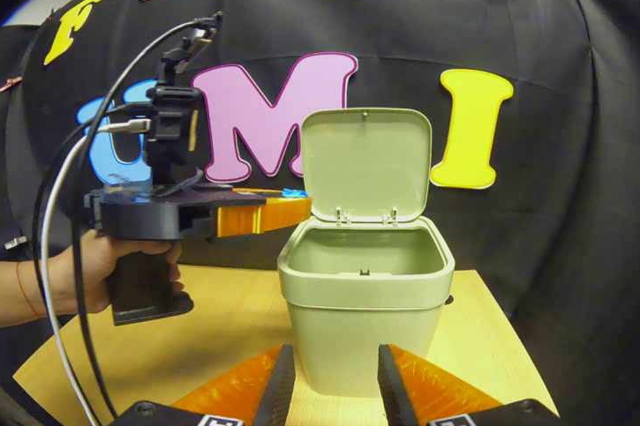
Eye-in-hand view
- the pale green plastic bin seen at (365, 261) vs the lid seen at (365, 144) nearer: lid
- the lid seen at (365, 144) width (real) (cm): 19
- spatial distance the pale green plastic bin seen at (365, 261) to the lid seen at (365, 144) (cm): 23
